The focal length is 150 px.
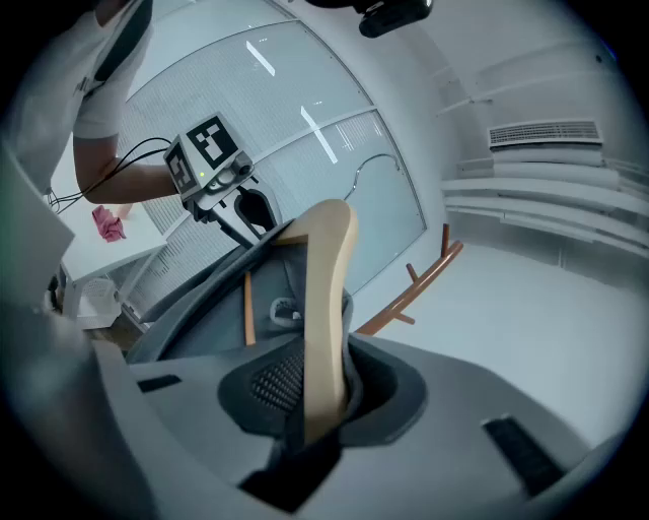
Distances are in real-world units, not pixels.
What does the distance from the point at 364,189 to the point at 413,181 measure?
0.395 metres

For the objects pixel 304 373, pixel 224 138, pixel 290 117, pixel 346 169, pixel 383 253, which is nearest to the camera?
pixel 304 373

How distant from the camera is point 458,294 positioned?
0.662 m

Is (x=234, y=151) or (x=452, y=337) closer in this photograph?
(x=234, y=151)

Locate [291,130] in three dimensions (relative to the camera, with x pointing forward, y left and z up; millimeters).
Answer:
(543, 145, 553)

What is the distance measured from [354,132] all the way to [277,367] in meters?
0.904

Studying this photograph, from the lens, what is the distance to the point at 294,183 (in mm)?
644

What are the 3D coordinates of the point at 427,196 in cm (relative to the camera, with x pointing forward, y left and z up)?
(92.8, -72.6, 43.9)

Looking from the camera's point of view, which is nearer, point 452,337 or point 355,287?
point 452,337

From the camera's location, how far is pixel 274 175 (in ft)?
1.974

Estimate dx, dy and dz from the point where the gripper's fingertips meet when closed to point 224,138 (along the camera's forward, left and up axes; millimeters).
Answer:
(18, 103, 184)

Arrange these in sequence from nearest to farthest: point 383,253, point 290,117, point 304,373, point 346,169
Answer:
point 304,373 → point 290,117 → point 346,169 → point 383,253

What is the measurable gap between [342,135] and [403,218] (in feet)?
2.023

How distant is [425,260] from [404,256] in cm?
22.6

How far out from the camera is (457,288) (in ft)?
2.241

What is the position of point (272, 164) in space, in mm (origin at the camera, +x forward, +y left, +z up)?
(580, 227, 405)

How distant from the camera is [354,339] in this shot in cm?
9.7

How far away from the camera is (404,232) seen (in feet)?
3.151

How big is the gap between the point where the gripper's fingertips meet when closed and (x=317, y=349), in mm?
15

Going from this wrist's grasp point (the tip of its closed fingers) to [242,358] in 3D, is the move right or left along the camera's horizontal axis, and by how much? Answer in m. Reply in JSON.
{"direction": "left", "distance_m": 0.035}

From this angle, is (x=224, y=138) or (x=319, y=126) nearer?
(x=224, y=138)

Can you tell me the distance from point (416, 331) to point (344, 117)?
44.76 inches

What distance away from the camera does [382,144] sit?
2.295 feet

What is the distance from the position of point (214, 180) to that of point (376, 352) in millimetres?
222

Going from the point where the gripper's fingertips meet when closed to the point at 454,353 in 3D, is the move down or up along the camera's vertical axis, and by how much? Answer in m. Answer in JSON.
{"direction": "down", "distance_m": 0.368}

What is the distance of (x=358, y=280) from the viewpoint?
97.7cm

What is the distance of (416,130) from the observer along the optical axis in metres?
0.732
